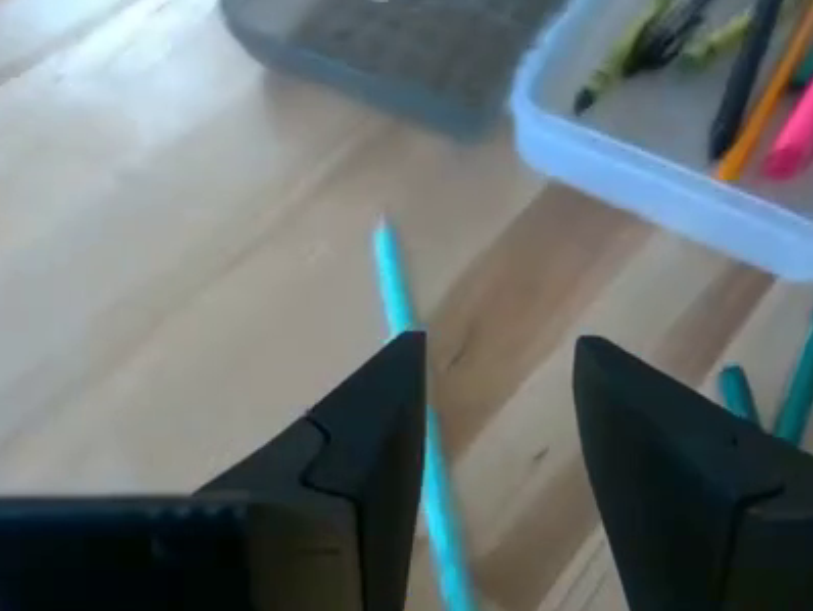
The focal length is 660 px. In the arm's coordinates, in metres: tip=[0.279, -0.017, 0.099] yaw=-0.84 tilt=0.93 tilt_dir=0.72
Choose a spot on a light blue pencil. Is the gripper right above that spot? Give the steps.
Light blue pencil: pixel (397, 295)
Going straight down, the gripper lands at: (480, 514)
Gap right in the picture ~ -0.028 m
Gap up in the picture ~ 0.072 m
Picture right, in the arm's axes = (cos(yaw), sin(yaw)) = (cos(-0.84), sin(-0.84)) = (0.667, -0.745)
Picture up, in the arm's axes = (-sin(yaw), cos(yaw)) = (0.745, 0.667)
Move = gap right * picture right + gap up * picture up = -0.028 * (0.667, -0.745) + 0.072 * (0.745, 0.667) = (0.035, 0.069) m
Target = tip + move = (0.279, -0.017) + (0.035, 0.069) = (0.314, 0.052) m
Length of the move = sqrt(0.035**2 + 0.069**2) = 0.077 m
Lined up (within 0.02 m)? 0.077 >= 0.02, so no
